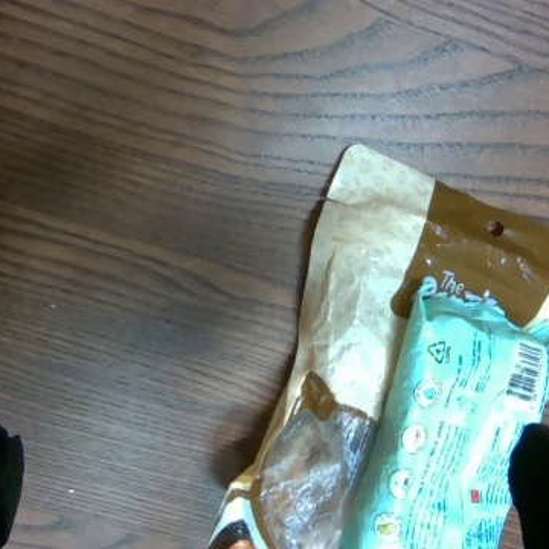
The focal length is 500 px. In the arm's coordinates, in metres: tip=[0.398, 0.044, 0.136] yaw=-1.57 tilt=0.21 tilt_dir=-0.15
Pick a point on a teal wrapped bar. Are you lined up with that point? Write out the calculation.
Teal wrapped bar: at (461, 427)
Where the gripper would land: (238, 272)
Error right in the image ~ 0.092 m
Error up in the image ~ -0.055 m
Image right, in the arm's axes = (cos(yaw), sin(yaw)) = (cos(-1.57), sin(-1.57)) = (0.001, -1.000)
Image up, in the arm's axes = (-sin(yaw), cos(yaw)) = (1.000, 0.001)
Move = error right * image right + error up * image up = 0.092 * (0.001, -1.000) + (-0.055) * (1.000, 0.001) = (-0.055, -0.092) m
Goal = tip + move = (0.398, 0.044) + (-0.055, -0.092) = (0.343, -0.048) m
Distance to move = sqrt((-0.055)**2 + (-0.092)**2) = 0.107 m
Lined up (within 0.02 m)? 0.107 >= 0.02, so no
